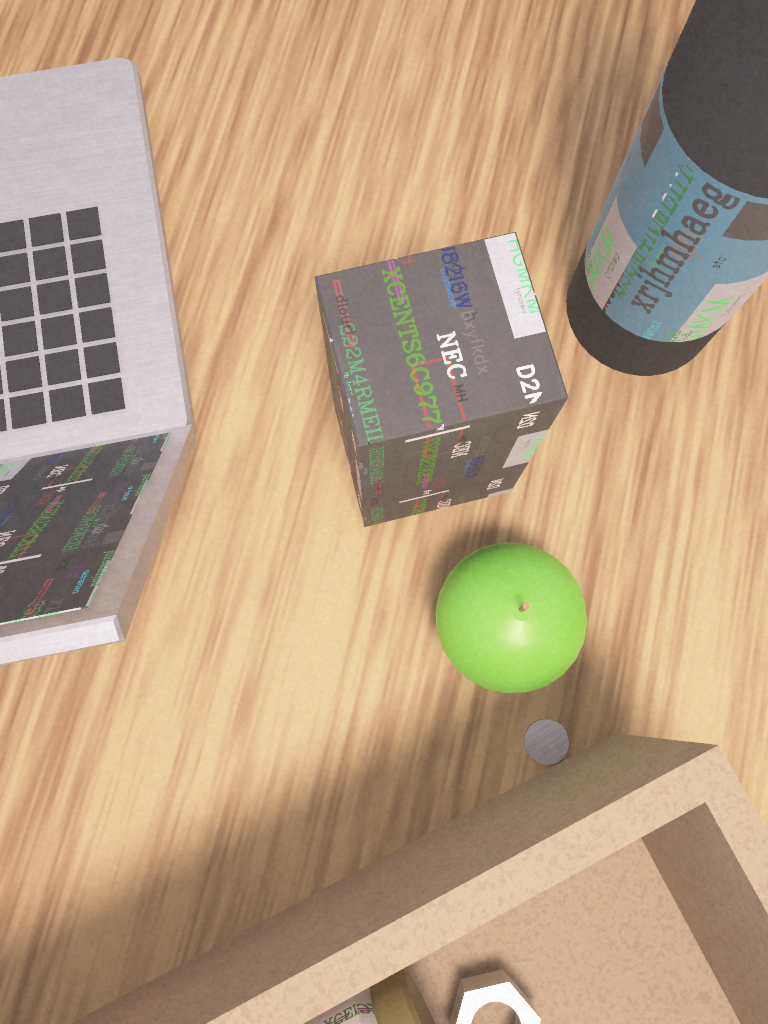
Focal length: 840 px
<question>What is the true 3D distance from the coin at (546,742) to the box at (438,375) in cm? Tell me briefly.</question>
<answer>18.7 centimetres</answer>
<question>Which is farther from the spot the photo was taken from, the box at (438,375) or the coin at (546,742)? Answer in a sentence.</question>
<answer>I think the coin.</answer>
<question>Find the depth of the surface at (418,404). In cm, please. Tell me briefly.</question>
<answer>Looks like 28.1 centimetres.</answer>
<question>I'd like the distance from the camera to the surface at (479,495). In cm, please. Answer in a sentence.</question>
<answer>It's 39.7 centimetres away.</answer>
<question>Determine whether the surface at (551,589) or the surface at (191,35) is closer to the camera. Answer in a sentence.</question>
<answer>The closer one is the surface at (551,589).</answer>
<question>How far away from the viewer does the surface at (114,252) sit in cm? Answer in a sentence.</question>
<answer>That's 42.2 centimetres.</answer>
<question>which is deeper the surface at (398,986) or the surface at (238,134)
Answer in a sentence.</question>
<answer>The surface at (238,134) is the farther one.</answer>
